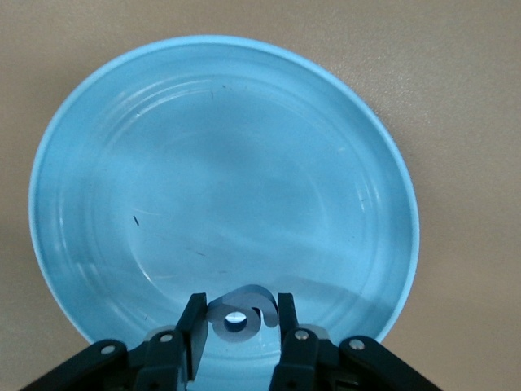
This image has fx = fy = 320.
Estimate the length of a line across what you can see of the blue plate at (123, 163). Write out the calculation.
True size ≈ 18.5 cm
Opposite edges: (30, 193), (412, 187)
Size in pixels = sqrt((412 - 30)^2 + (193 - 187)^2) = 382 px
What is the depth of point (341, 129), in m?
0.15
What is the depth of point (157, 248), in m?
0.18
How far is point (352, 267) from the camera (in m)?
0.17
